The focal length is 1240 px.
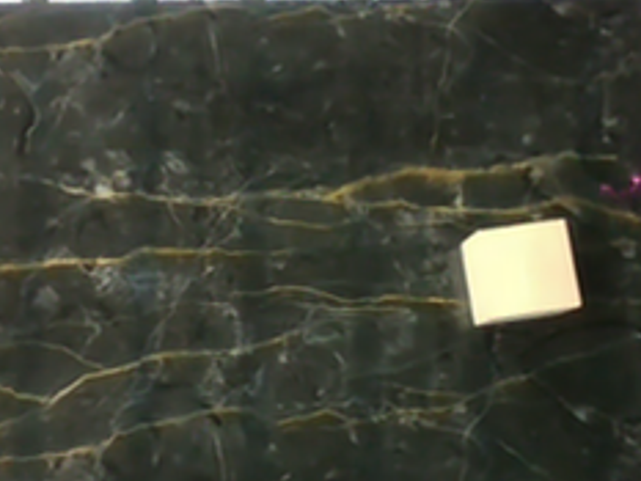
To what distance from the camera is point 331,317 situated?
0.440 meters

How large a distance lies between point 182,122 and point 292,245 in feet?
0.197

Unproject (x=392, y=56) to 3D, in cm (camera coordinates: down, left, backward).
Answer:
(-6.7, -2.6, -45.6)

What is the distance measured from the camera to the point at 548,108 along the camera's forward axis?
456mm

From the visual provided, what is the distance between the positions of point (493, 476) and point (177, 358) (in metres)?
0.117

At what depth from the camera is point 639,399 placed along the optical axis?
0.442 meters

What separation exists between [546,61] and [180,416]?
184 millimetres

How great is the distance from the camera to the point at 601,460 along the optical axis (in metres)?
0.438

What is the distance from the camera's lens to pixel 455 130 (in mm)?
453

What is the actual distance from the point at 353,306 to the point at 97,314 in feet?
0.297

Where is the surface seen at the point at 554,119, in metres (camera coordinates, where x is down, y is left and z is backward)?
(-0.044, -0.084, -0.456)

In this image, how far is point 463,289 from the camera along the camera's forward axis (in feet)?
1.456

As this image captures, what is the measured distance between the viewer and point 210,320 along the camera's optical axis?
43.6 cm

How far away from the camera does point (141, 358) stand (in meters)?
0.433
